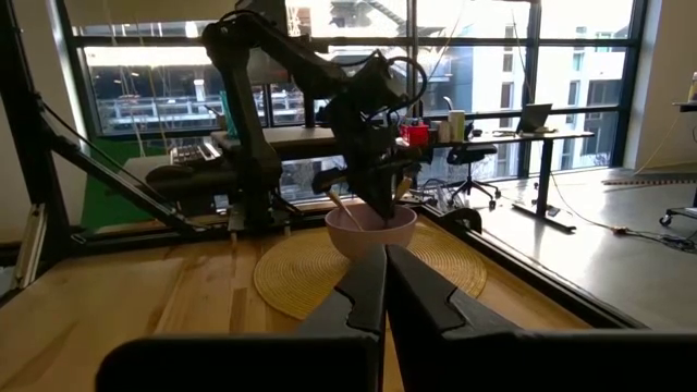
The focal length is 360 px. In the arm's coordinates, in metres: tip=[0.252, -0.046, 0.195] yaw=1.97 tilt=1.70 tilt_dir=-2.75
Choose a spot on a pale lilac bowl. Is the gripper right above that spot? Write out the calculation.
Pale lilac bowl: pixel (352, 241)
Spot straight below the gripper: below the picture
Offset right in the picture ≈ -0.024 m
Offset up in the picture ≈ 0.394 m
Picture right, in the arm's axes = (cos(yaw), sin(yaw)) = (cos(1.97), sin(1.97)) = (-0.389, 0.921)
Picture up, in the arm's axes = (-sin(yaw), cos(yaw)) = (-0.921, -0.389)
Move = offset right * picture right + offset up * picture up = -0.024 * (-0.389, 0.921) + 0.394 * (-0.921, -0.389) = (-0.354, -0.175) m
Target = tip + move = (0.252, -0.046) + (-0.354, -0.175) = (-0.102, -0.221) m
Length of the move = sqrt((-0.354)^2 + (-0.175)^2) = 0.395 m
Lined up (within 0.02 m)? 0.395 >= 0.02, so no
